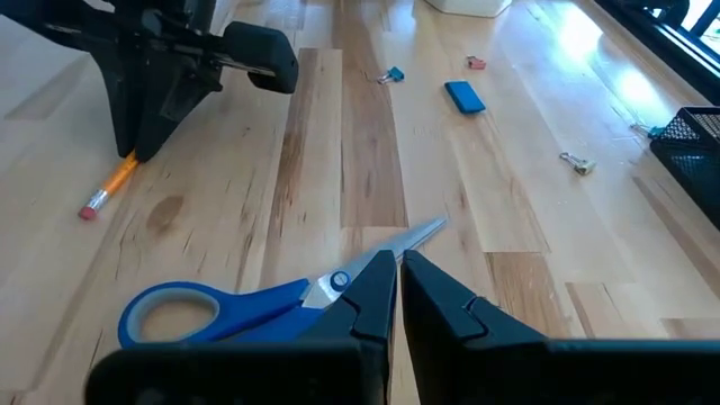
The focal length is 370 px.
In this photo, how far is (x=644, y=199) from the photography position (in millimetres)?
264

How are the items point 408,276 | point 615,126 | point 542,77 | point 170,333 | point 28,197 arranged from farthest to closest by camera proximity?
point 542,77, point 615,126, point 28,197, point 170,333, point 408,276

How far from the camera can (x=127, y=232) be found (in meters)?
0.217

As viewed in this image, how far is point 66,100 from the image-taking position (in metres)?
0.294

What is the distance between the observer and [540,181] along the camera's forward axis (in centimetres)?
26.9

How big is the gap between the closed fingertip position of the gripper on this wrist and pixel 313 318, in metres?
0.094

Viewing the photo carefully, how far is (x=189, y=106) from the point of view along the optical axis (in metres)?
0.259

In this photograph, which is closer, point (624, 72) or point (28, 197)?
point (28, 197)

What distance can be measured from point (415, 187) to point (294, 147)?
9.5 centimetres

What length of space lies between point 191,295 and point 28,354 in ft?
0.239

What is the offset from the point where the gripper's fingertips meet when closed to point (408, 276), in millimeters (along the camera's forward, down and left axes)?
(-16, 0, 0)

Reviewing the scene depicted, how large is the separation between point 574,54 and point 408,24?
18.9 centimetres

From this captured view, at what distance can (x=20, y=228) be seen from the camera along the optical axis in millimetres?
213

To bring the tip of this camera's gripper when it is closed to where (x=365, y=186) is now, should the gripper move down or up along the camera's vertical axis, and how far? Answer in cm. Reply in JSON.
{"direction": "up", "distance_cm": 3.0}

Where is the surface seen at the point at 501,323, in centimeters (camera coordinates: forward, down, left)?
(6.5, 2.1, -2.4)

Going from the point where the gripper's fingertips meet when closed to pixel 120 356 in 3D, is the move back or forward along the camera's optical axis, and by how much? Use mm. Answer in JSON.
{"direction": "back", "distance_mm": 75}

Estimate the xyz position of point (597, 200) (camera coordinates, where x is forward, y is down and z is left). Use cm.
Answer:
(26.1, -0.2, -16.5)

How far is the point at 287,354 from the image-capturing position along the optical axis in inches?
1.36

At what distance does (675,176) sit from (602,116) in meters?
0.081

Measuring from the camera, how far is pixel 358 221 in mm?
234

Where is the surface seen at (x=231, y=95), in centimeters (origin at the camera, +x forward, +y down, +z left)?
(31.5, -9.3, 11.7)

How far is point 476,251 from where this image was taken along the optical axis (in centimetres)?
22.5

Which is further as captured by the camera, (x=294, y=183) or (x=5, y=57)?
(x=5, y=57)

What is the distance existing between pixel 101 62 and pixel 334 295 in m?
0.214

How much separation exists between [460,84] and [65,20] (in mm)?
297

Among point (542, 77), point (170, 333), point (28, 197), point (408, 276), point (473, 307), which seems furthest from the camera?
point (542, 77)

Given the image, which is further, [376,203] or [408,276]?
[376,203]
